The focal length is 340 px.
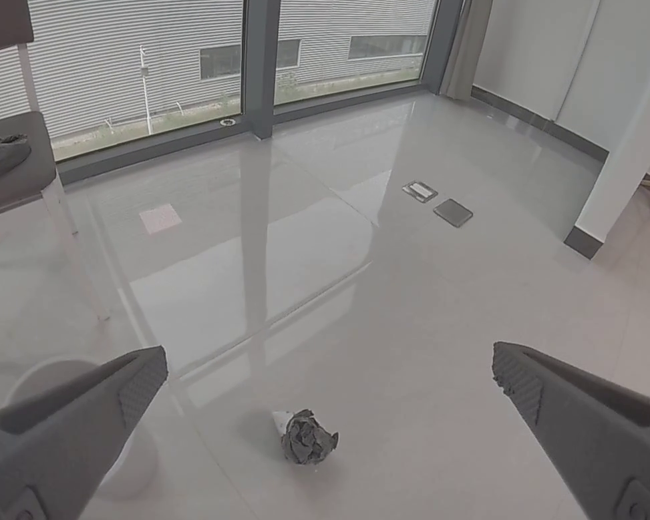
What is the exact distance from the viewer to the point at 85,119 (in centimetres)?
105.9

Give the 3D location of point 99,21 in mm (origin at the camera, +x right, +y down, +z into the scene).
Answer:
(-786, -768, 856)

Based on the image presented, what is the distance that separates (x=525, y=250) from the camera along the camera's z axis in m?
1.21

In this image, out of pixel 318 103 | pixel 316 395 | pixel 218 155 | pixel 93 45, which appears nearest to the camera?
pixel 316 395

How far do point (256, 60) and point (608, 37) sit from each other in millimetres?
2128

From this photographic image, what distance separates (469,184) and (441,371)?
94.9 cm

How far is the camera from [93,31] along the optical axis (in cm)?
86.6

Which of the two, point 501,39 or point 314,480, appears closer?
point 314,480

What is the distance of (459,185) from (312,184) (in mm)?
666

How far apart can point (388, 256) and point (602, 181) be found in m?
0.93

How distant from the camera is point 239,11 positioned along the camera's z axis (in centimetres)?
115.5

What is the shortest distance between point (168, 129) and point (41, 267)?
0.77 meters

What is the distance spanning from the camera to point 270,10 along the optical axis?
1.08m

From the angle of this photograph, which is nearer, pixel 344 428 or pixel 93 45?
pixel 344 428

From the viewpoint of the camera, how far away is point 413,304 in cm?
99.2

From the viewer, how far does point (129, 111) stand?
116.1cm

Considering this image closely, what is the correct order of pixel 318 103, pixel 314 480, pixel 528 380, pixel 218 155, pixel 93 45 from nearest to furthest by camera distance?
pixel 528 380 → pixel 314 480 → pixel 93 45 → pixel 218 155 → pixel 318 103

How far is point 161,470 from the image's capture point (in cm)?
62.1

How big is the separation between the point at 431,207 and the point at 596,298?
0.71 meters

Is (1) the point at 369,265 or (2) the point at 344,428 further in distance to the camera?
(1) the point at 369,265

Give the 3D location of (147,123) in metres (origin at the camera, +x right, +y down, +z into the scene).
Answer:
(-0.738, -0.531, 1.248)

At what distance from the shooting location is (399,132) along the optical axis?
1749mm

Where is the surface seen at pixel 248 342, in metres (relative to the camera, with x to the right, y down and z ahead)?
(-0.186, 0.206, 0.850)
